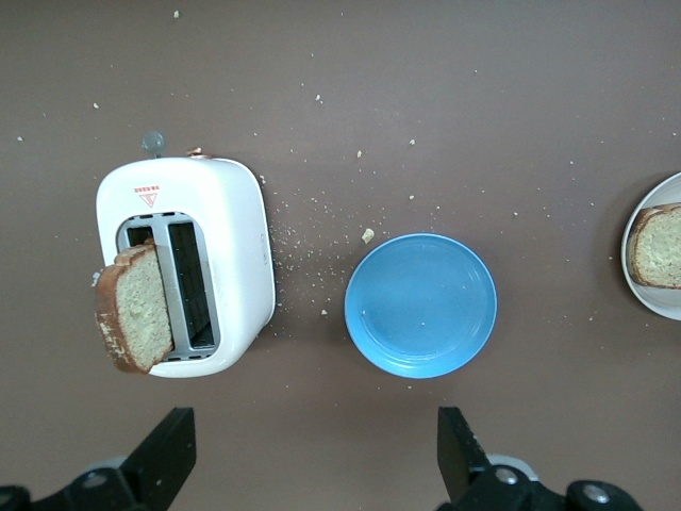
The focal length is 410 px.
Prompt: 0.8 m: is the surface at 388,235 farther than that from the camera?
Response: no

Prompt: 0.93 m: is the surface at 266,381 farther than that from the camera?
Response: no

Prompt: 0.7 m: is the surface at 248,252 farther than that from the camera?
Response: no

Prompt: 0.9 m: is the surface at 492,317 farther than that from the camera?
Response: no

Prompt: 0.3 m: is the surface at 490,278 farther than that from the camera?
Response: yes

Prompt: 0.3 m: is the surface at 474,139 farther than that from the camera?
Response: yes

